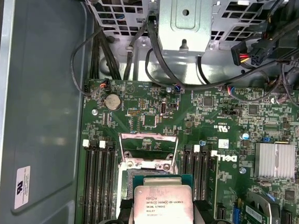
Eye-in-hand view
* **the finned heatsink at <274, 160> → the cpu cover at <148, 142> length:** 15.6 cm.
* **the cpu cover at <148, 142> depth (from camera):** 26.6 cm.
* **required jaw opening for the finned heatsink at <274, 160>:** 4.6 cm.
